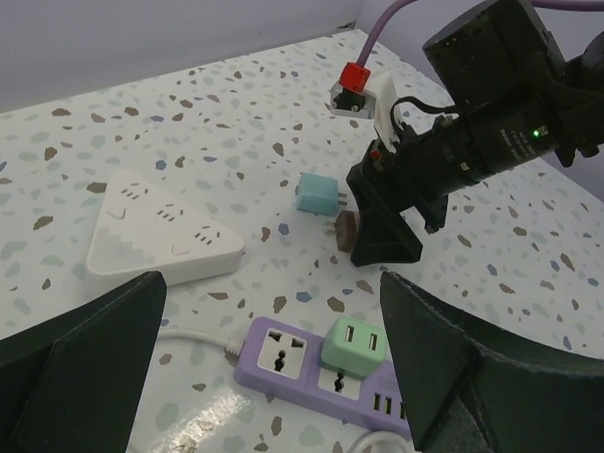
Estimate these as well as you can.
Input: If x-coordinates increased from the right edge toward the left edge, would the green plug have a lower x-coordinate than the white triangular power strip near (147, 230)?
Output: yes
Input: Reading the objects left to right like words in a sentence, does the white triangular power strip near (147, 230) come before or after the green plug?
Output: before
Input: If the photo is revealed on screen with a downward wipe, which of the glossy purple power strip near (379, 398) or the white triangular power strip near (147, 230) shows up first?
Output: the white triangular power strip
